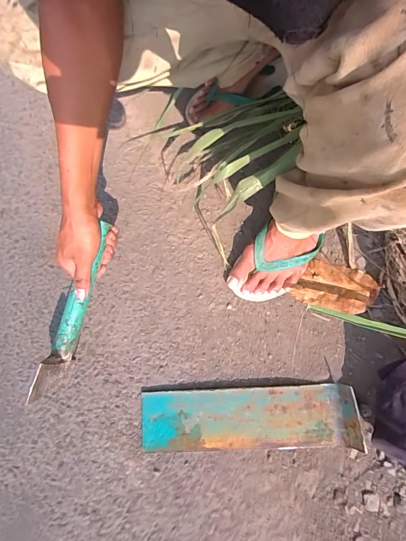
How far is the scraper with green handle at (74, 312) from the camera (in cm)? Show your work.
Edges: (108, 223), (36, 399)
Physical size ≈ 28.0 cm
Size in the image = √((108 − 36)² + (399 − 223)²) = 190 px
Focal length ≈ 330 px
Distance from the camera = focal length × physical size ÷ size in the image = 330 × 28.0 ÷ 190 = 48.6 cm
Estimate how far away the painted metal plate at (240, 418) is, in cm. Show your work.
Edges: (142, 416), (360, 418)
Physical size ≈ 34.1 cm
Size in the image = √((360 − 142)² + (418 − 416)²) = 218 px
Distance from the camera = focal length × physical size ÷ size in the image = 330 × 34.1 ÷ 218 = 51.6 cm
